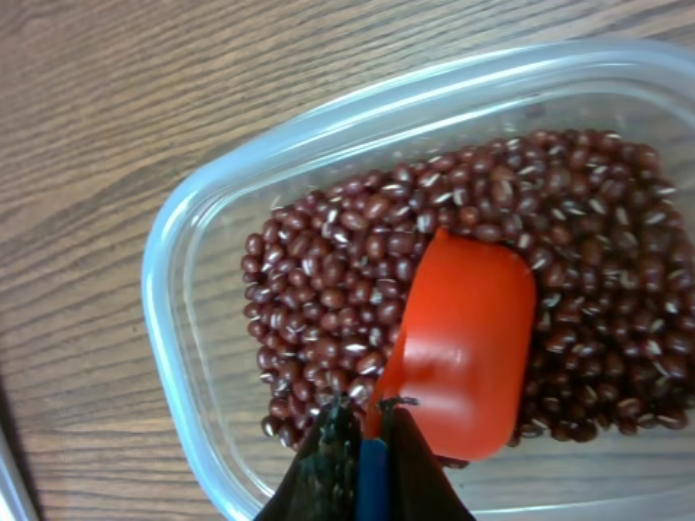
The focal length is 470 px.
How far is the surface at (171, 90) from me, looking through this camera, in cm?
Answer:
20.9 centimeters
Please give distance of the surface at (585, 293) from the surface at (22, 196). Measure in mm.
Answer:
264 millimeters
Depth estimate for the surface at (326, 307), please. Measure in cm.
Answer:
15.5 centimeters
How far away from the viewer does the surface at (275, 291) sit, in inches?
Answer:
6.3 inches
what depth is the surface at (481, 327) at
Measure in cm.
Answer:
12.2 centimeters
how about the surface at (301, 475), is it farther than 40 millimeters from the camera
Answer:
Yep
